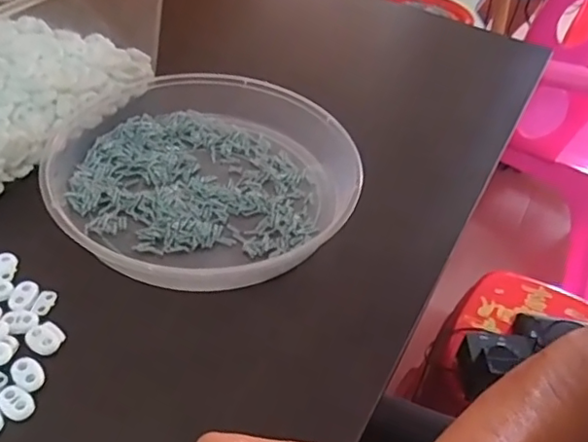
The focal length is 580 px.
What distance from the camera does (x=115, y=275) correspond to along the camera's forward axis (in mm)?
393

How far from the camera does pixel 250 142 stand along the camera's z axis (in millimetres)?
520

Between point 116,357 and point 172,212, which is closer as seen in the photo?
point 116,357

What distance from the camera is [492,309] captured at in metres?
0.820

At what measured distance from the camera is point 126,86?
0.526 metres

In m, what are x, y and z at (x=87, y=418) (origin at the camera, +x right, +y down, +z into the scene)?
(-0.128, 0.122, 0.363)

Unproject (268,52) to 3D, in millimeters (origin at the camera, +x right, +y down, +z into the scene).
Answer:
(-38, -255, 886)

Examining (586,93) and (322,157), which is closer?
(322,157)

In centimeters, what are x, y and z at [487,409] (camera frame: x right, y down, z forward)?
(10.5, 10.2, 31.7)

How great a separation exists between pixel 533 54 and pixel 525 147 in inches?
17.45

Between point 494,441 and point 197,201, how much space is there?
0.893ft

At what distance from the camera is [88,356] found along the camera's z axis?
0.375 m

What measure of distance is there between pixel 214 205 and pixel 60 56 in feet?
0.676

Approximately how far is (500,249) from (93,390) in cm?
136.1

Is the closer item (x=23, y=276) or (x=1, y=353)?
(x=1, y=353)

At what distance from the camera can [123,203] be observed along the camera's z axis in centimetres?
45.1

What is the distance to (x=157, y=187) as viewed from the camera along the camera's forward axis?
46.0 cm

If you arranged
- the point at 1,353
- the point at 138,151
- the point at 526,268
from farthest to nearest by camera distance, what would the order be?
the point at 526,268 → the point at 138,151 → the point at 1,353

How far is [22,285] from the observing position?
38.4cm

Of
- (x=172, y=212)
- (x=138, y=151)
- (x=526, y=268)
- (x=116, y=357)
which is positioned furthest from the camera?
(x=526, y=268)

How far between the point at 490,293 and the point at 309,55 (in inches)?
17.13

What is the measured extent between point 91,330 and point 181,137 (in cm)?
20.1

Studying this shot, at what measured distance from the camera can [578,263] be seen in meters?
1.307
